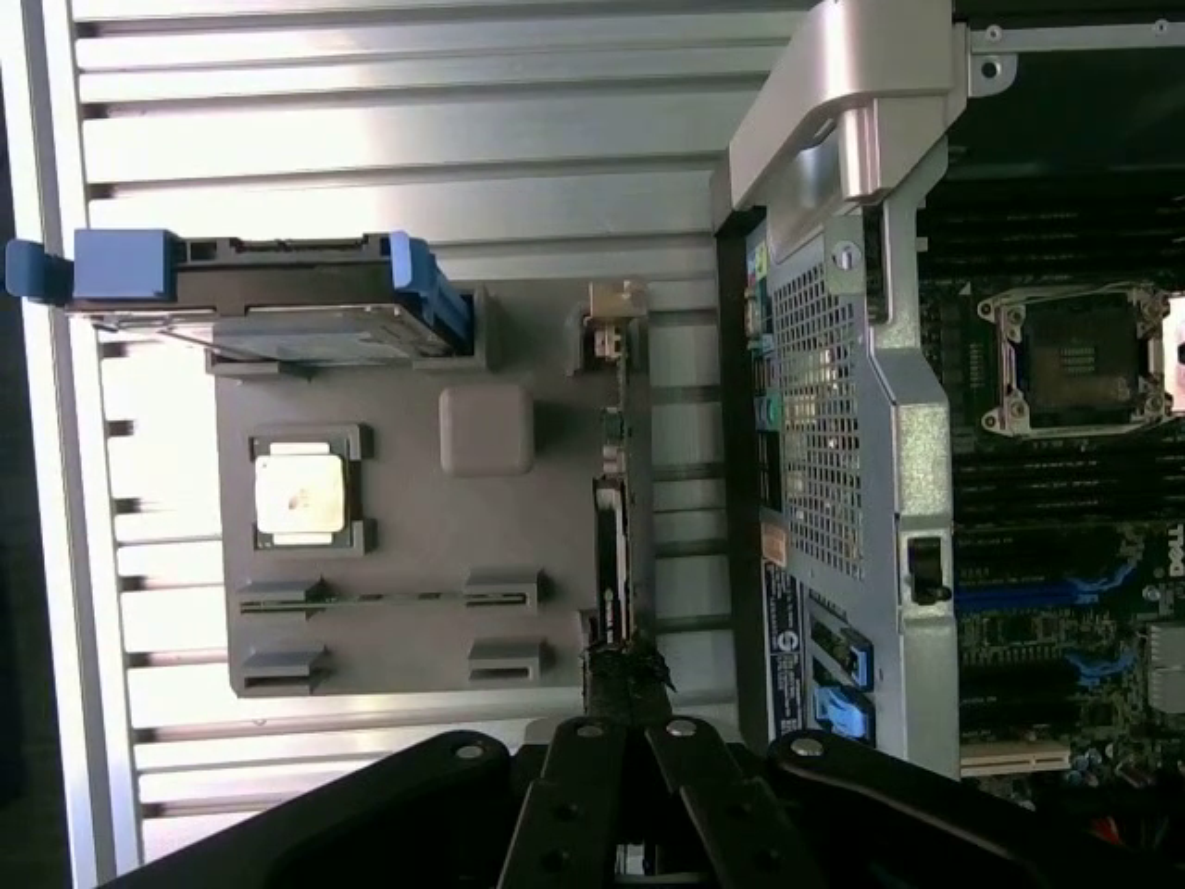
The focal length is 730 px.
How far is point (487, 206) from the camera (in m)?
0.37
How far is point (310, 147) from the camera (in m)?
0.37
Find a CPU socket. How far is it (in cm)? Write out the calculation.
Location: (1080, 350)
Endpoints: (996, 363), (1163, 358)
Apparent span = √((1163 - 996)² + (363 - 358)²) = 167 px
Physical span ≈ 8.3 cm
Depth = focal length × physical span / apparent span = 730 × 8.3 / 167 = 36.3 cm
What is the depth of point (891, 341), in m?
0.22
